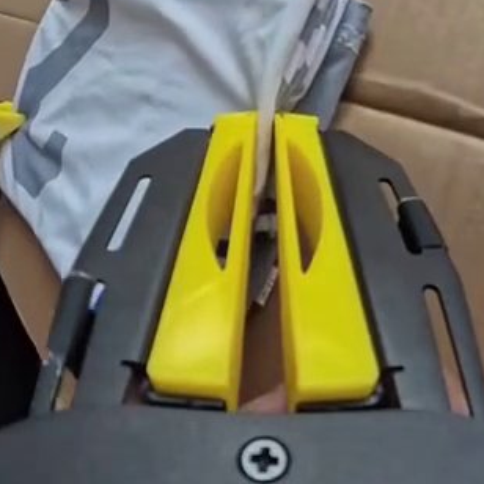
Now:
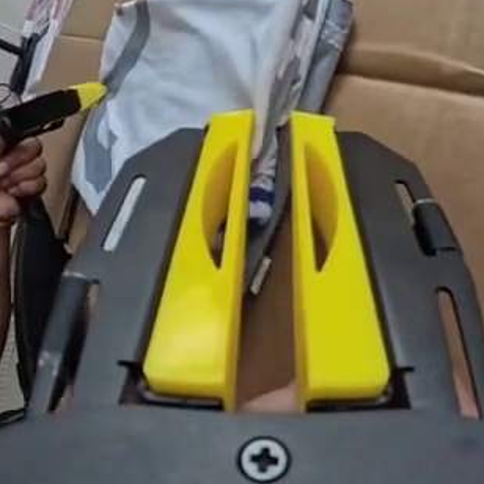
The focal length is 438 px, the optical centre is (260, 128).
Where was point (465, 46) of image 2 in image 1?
out of view
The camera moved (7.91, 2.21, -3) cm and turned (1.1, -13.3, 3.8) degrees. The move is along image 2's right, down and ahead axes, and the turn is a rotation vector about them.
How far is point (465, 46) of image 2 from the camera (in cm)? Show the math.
In image 1: out of view, so can't triangulate
Depth ≈ 26.7 cm
